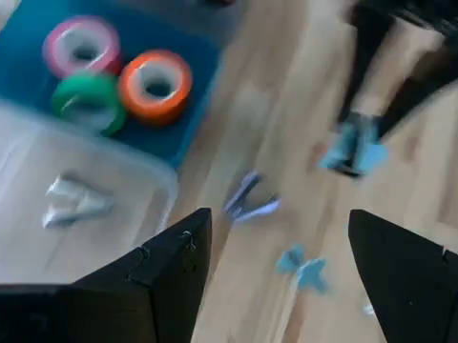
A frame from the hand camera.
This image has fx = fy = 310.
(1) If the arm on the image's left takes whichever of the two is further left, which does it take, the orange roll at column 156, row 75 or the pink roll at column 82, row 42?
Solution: the pink roll
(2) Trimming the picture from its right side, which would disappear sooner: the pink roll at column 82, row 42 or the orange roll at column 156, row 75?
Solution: the orange roll
